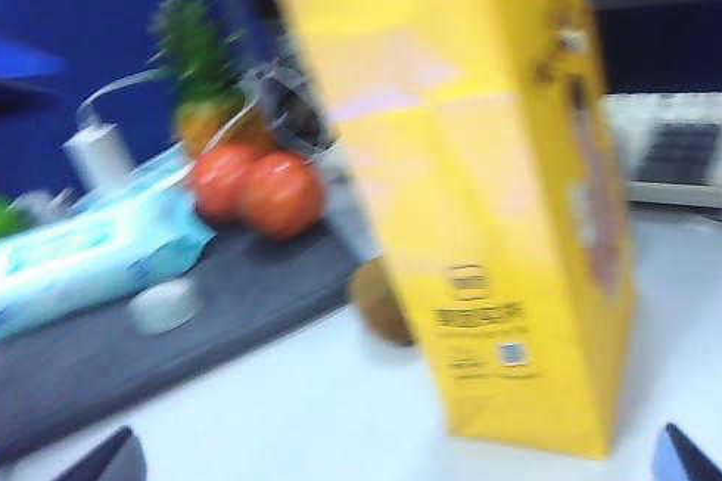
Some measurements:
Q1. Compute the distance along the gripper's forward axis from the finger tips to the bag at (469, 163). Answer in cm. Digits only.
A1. 19.5

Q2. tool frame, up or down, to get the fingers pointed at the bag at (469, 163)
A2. down

